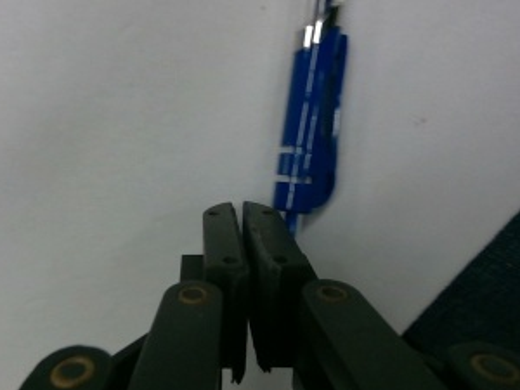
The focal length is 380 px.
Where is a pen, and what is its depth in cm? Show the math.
Position in the image: (309, 137)
Edges: (286, 112), (339, 119)
Span in pixels = √((339 - 286)² + (119 - 112)²) = 53 px
Physical span ≈ 1.5 cm
Depth = focal length · physical span / span in pixels = 380 · 1.5 / 53 = 10.8 cm
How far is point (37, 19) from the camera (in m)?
0.12
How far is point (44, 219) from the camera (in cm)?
12.4
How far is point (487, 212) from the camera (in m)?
0.10
